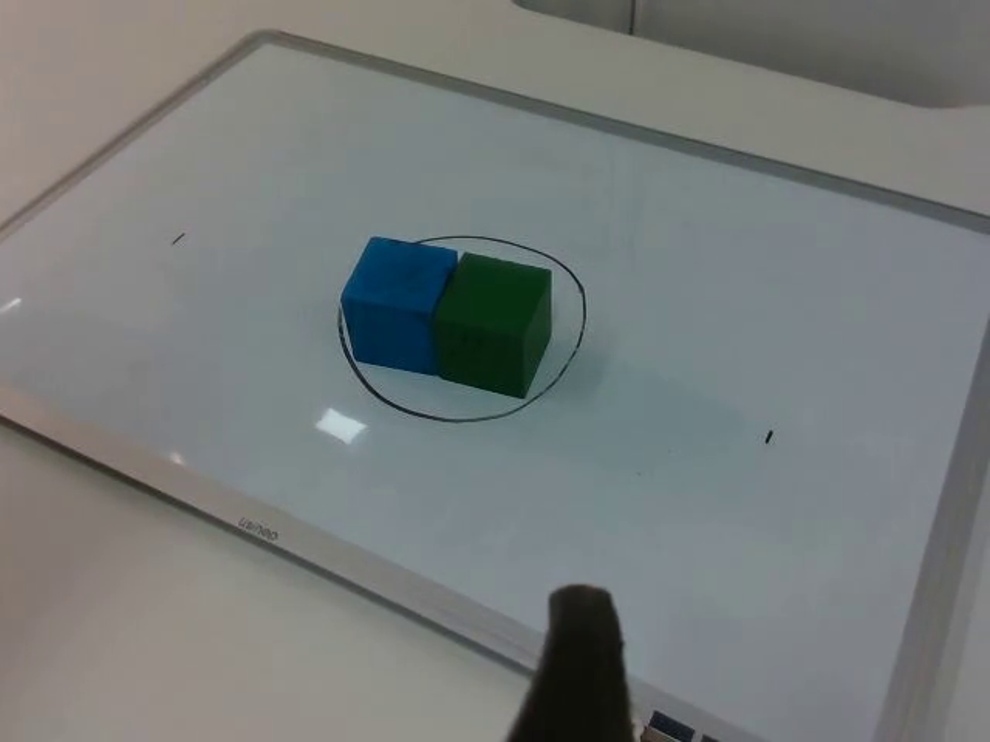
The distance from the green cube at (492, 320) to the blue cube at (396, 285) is 2 inches.
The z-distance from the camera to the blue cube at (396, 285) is 19 inches.
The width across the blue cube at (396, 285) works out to 2 inches.
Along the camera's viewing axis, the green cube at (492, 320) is 18 inches out.
